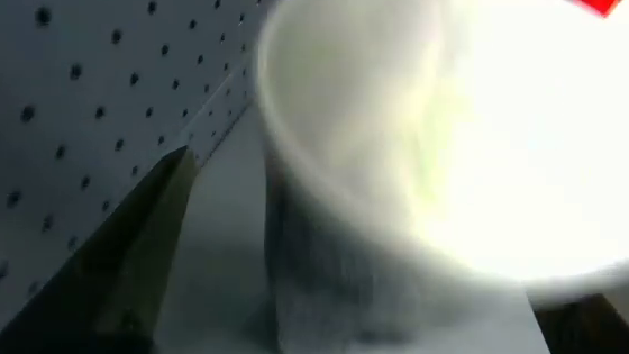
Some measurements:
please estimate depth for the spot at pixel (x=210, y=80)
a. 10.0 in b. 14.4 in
a

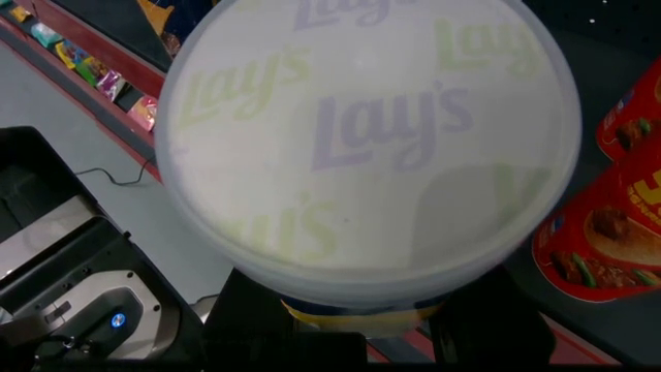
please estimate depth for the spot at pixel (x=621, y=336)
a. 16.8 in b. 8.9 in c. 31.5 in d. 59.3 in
b

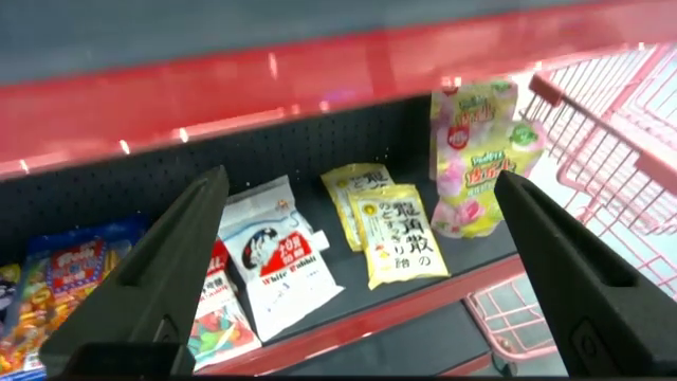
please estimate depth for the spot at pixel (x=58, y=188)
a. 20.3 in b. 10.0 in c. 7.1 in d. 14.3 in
a

